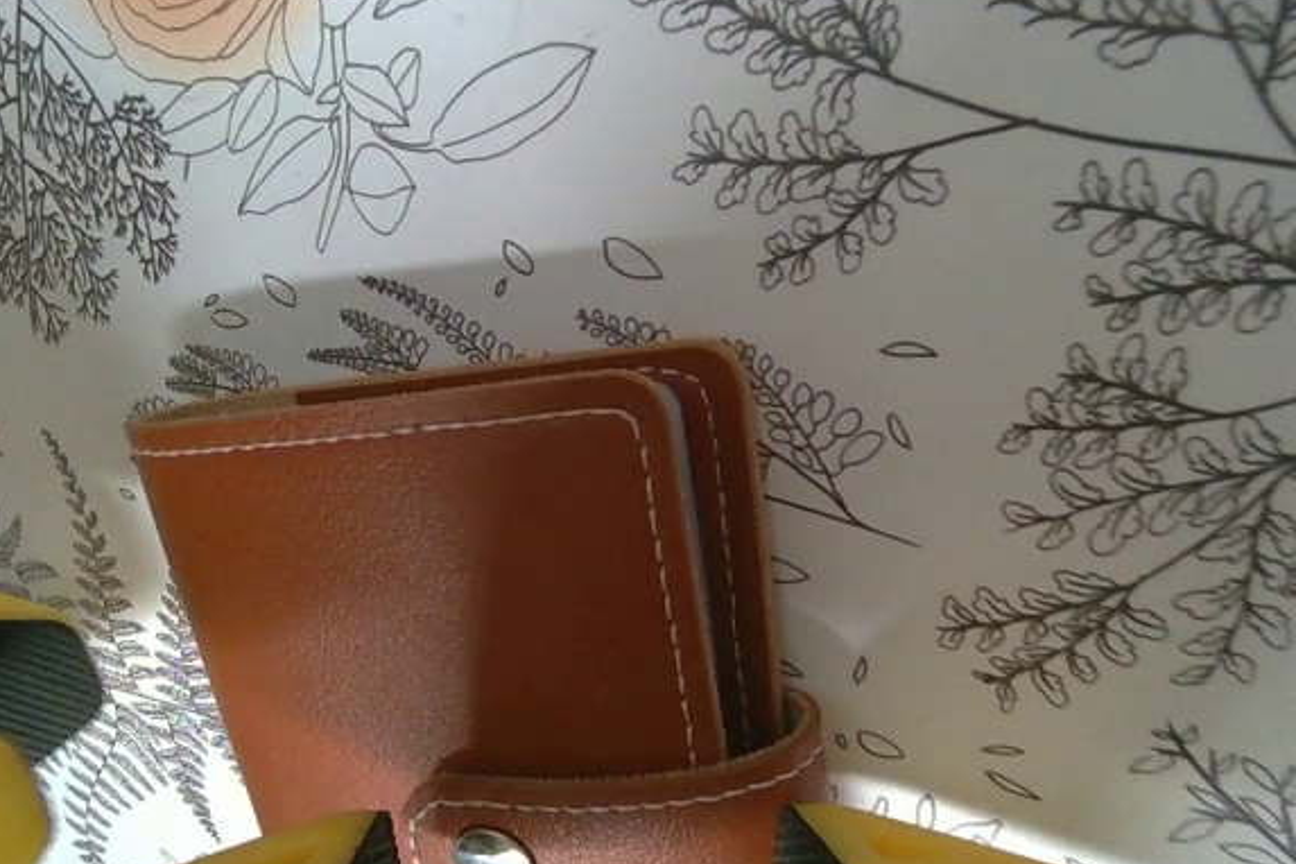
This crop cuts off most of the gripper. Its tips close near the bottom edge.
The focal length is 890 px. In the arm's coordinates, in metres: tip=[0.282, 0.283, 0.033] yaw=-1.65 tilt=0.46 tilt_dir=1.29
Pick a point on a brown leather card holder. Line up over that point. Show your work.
Brown leather card holder: at (478, 602)
Going straight down, the gripper lands at: (590, 847)
Gap right in the picture: about -0.013 m
Gap up in the picture: about 0.025 m
Picture right, in the arm's axes = (cos(yaw), sin(yaw)) = (cos(-1.65), sin(-1.65)) = (-0.079, -0.997)
Picture up, in the arm's axes = (-sin(yaw), cos(yaw)) = (0.997, -0.079)
Move = gap right * picture right + gap up * picture up = -0.013 * (-0.079, -0.997) + 0.025 * (0.997, -0.079) = (0.026, 0.011) m
New position = tip + move = (0.282, 0.283) + (0.026, 0.011) = (0.308, 0.294) m
Distance to move = sqrt(0.026^2 + 0.011^2) = 0.028 m
Already lined up (within 0.02 m)? 0.028 >= 0.02, so no
